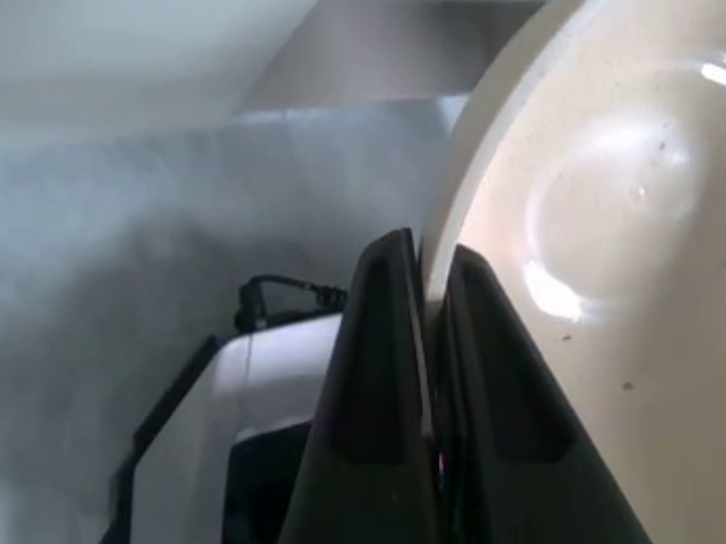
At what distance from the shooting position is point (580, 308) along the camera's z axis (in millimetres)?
169

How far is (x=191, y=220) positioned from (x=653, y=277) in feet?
2.40

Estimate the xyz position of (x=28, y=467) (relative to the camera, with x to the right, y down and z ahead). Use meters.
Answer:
(-0.378, 0.221, 0.765)

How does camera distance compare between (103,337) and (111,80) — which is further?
(103,337)

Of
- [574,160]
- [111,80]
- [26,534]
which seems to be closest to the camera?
[574,160]

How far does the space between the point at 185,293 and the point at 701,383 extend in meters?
0.73

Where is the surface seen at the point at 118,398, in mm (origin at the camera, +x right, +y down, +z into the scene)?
(-289, 150, 803)

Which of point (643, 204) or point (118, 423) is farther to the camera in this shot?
point (118, 423)

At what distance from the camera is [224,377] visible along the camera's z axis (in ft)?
2.03

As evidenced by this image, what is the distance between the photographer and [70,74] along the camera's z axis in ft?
1.59

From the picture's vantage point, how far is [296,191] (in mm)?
890

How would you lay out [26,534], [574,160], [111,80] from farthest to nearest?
[26,534] > [111,80] > [574,160]

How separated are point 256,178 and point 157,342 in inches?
9.31

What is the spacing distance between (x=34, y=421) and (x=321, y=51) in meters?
0.53

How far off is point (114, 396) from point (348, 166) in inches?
16.29

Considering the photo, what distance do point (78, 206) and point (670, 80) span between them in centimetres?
75.9

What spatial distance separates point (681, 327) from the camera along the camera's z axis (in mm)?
174

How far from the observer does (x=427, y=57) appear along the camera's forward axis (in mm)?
849

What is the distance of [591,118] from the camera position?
15.1cm

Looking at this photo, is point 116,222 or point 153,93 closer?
point 153,93

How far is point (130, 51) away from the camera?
1.552 feet

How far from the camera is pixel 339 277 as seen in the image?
0.91 metres

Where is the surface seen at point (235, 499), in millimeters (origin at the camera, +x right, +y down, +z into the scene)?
(-119, 212, 630)
